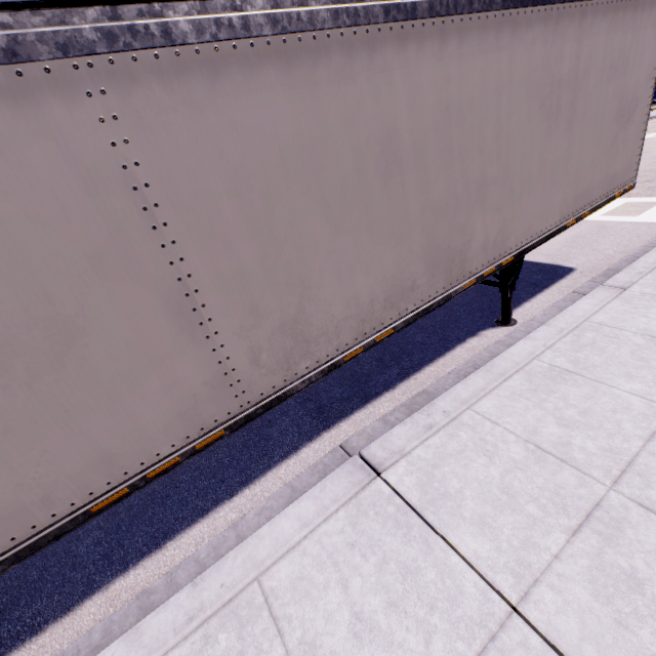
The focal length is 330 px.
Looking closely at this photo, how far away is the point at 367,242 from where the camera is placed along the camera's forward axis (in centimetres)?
305

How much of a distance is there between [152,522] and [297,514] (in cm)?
179

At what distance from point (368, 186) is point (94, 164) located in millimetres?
1987

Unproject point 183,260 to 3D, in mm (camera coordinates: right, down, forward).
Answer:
(-991, -462, 2258)

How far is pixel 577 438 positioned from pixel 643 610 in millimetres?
1314

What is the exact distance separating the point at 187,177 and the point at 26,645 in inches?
160

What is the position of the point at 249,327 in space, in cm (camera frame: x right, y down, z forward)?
(-64, 0, 267)

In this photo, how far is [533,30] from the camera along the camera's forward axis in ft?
11.1

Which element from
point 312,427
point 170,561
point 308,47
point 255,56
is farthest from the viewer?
point 312,427

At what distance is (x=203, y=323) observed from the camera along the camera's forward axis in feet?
8.06

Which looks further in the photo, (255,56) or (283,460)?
(283,460)

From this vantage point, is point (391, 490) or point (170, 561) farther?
point (170, 561)

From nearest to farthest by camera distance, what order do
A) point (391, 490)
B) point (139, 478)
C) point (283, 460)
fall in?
1. point (139, 478)
2. point (391, 490)
3. point (283, 460)

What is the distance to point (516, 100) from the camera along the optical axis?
3.56 metres

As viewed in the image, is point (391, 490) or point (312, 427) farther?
point (312, 427)

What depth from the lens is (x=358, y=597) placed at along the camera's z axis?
2.26 m

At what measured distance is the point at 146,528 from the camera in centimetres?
345

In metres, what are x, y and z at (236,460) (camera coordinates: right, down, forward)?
(-1.10, 1.59, 3.93)

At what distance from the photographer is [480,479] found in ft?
9.15

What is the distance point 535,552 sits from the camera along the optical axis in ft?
7.37

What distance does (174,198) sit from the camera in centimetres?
212

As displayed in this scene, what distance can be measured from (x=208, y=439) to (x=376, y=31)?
348 cm

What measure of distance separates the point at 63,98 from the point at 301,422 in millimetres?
3608
